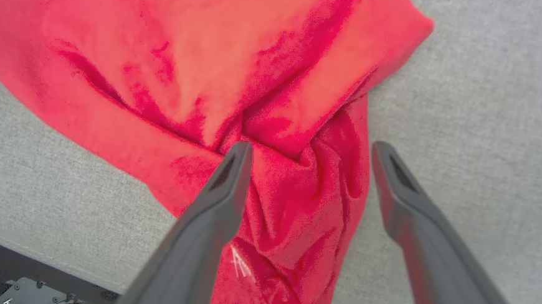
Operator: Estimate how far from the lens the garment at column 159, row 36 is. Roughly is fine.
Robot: 16 cm, roughly.
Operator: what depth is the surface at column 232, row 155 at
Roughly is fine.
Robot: Approximately 10 cm.
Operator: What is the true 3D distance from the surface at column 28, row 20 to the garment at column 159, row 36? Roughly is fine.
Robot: The distance is about 8 cm.
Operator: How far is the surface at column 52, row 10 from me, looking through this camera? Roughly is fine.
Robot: Depth: 17 cm.
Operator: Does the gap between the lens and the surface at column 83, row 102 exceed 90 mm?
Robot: Yes
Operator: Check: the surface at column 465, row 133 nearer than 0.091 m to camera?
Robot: No
